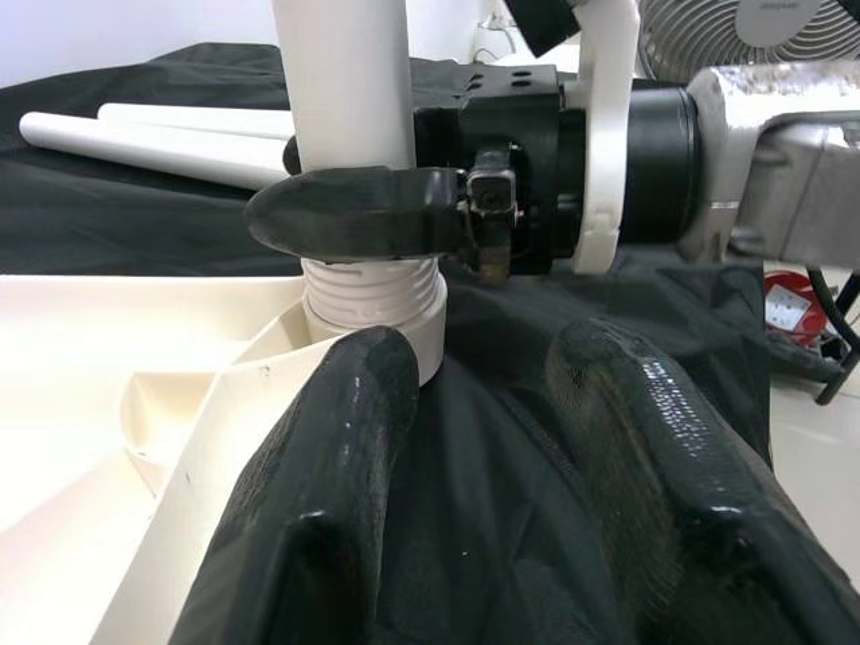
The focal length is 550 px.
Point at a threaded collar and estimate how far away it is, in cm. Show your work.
Position in the image: (370, 289)
Endpoints: (305, 295), (437, 293)
Size in pixels = √((437 - 305)² + (295 - 293)²) = 132 px
Physical size ≈ 4.3 cm
Distance from the camera = focal length · physical size / size in pixels = 550 · 4.3 / 132 = 17.9 cm
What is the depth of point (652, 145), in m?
0.140
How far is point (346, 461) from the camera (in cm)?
6.1
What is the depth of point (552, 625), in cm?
13.7
